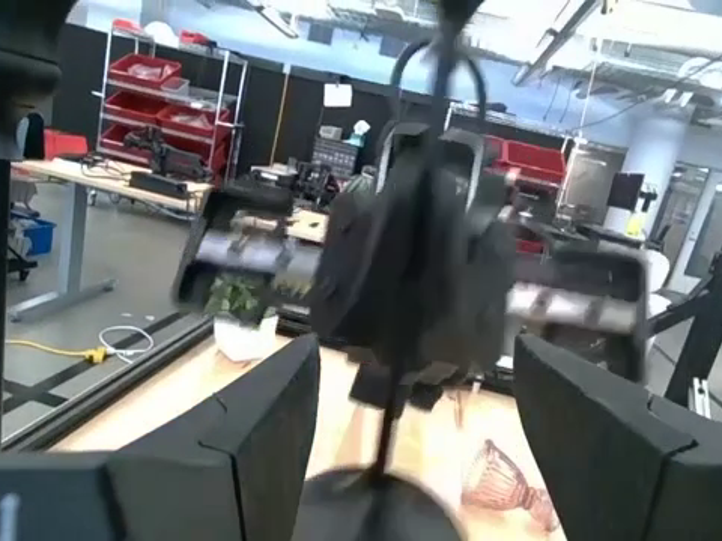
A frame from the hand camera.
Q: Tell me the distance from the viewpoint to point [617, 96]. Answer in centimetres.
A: 447.3 cm.
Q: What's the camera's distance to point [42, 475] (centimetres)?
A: The camera is 3.6 cm from point [42, 475].
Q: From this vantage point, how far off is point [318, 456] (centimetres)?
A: 52.2 cm or so.
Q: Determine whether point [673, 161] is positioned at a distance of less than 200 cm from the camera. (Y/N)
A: N
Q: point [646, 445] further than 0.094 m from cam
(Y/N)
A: N
